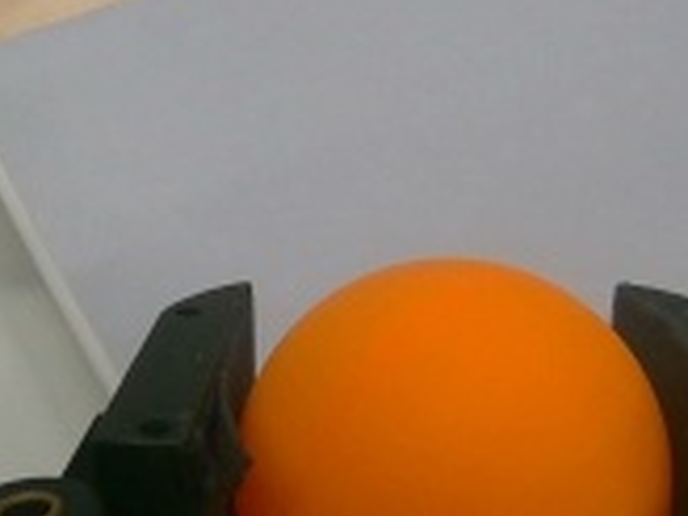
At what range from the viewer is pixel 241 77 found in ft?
1.10

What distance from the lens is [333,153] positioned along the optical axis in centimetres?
31.4

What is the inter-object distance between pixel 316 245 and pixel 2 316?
0.10m

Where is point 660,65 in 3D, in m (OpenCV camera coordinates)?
(0.120, -0.072, 0.354)

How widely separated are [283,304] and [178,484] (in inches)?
7.98

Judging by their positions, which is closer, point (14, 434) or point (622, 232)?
point (14, 434)

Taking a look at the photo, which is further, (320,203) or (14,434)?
(320,203)

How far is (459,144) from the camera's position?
320 mm

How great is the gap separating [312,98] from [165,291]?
0.10m

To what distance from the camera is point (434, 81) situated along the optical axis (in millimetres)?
338

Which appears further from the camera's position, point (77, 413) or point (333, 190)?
point (333, 190)

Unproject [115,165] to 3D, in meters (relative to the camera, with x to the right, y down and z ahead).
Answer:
(-0.076, -0.030, 0.306)

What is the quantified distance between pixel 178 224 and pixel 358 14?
12.0 centimetres

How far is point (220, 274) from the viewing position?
0.923ft

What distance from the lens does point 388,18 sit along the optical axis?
358mm

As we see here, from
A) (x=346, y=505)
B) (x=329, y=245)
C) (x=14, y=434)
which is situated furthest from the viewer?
(x=329, y=245)

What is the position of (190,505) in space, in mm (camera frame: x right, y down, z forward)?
(-13, 21, 75)

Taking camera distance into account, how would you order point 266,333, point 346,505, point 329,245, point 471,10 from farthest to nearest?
point 471,10, point 329,245, point 266,333, point 346,505

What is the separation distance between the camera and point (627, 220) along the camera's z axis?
0.30 m

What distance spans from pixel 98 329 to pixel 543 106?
0.17 m

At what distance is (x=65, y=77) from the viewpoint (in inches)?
12.97

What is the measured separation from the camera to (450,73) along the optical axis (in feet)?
1.12

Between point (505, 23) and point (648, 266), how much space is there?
0.12 m
